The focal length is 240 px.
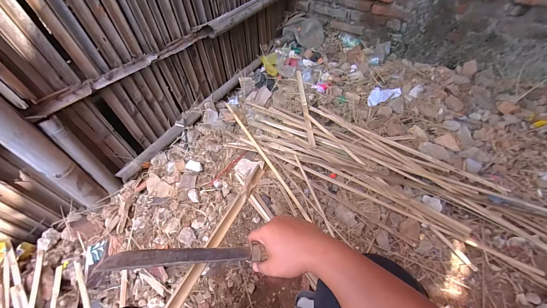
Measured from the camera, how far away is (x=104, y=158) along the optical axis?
0.862 meters

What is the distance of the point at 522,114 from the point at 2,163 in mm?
1965

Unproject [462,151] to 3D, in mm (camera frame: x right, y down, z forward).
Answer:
(747, -11, 967)

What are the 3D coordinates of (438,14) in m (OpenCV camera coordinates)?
(0.839, -0.708, 1.241)

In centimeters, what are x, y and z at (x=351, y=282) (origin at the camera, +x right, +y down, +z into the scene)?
(9.6, 15.8, 30.0)

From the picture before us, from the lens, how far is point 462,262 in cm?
75.3

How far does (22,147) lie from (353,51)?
4.881 feet

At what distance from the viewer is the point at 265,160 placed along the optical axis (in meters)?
0.981

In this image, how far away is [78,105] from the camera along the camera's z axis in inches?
29.25

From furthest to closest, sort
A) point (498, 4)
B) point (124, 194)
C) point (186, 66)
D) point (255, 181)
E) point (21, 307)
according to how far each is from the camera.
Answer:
point (498, 4), point (186, 66), point (124, 194), point (21, 307), point (255, 181)

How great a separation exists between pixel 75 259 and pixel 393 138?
3.929 ft

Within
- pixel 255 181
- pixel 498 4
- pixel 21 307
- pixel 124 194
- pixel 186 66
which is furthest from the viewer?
pixel 498 4

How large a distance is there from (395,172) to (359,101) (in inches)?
16.42

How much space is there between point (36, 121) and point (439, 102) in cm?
152.2

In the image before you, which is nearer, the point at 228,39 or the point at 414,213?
the point at 414,213

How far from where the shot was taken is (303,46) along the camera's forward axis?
150.3cm

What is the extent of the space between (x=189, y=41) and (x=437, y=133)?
1.105m

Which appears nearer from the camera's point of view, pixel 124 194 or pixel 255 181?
pixel 255 181

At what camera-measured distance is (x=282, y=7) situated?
1.506 metres

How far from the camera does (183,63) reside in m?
1.006

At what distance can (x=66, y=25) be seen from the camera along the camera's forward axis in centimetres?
65.8

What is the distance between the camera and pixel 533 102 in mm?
1180

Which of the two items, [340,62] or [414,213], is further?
[340,62]
